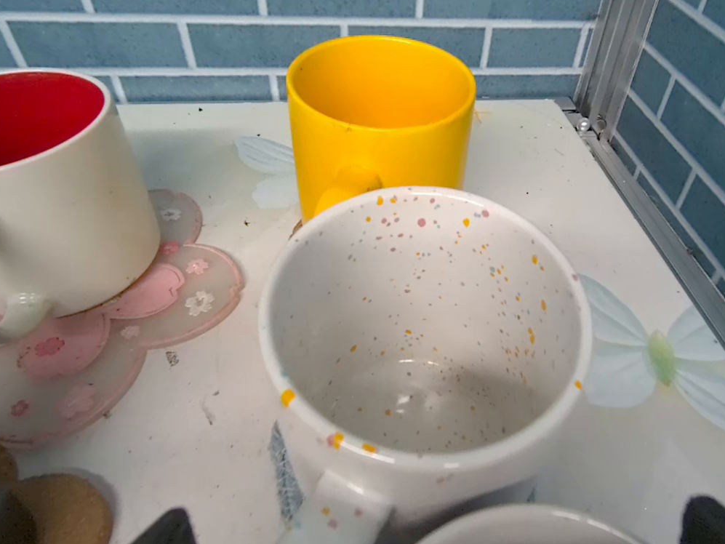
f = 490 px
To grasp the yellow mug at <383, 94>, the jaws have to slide left.
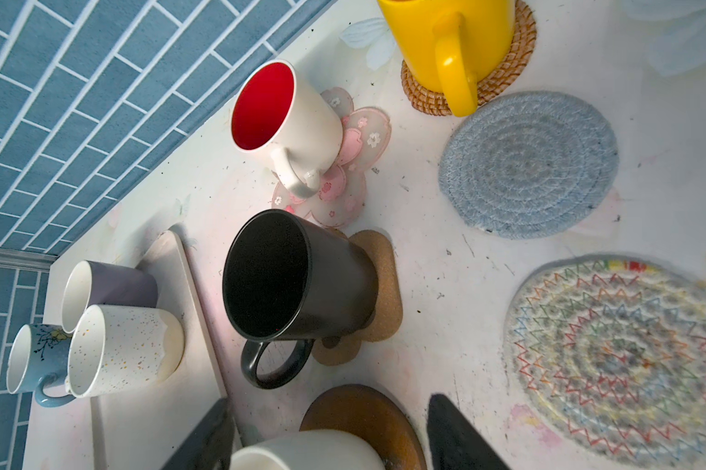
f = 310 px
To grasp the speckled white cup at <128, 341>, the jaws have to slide left.
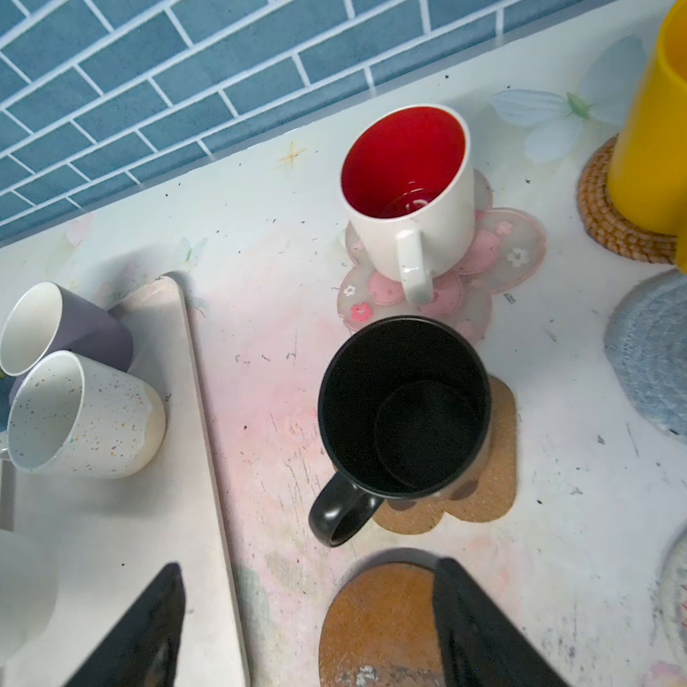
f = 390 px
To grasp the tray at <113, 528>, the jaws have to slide left.
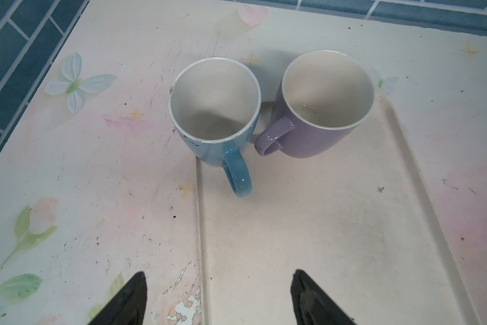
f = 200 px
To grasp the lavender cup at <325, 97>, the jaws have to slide right.
